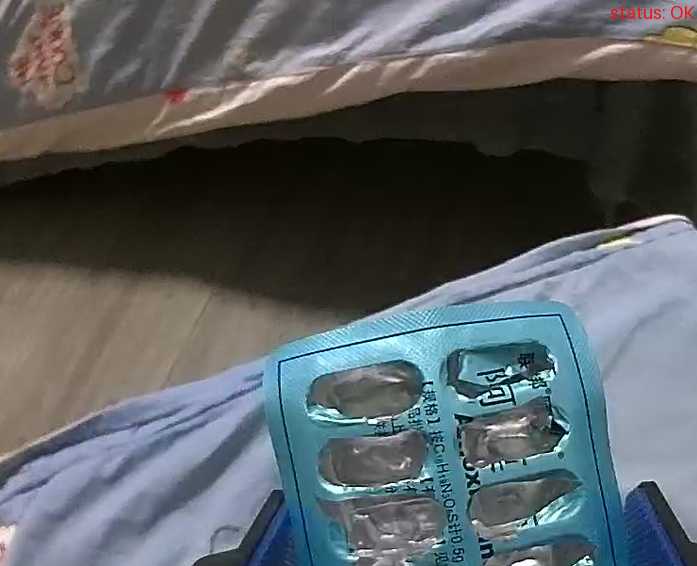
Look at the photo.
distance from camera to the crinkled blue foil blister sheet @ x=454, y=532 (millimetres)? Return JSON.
{"answer_mm": 102}

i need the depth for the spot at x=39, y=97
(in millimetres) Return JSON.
{"answer_mm": 692}

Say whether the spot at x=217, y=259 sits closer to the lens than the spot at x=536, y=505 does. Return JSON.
{"answer": false}

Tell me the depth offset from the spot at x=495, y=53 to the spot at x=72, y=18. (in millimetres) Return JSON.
{"answer_mm": 207}

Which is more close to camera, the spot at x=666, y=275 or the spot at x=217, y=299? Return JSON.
{"answer": "spot at x=666, y=275"}

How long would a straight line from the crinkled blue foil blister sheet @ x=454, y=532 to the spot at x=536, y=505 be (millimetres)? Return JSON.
{"answer_mm": 17}

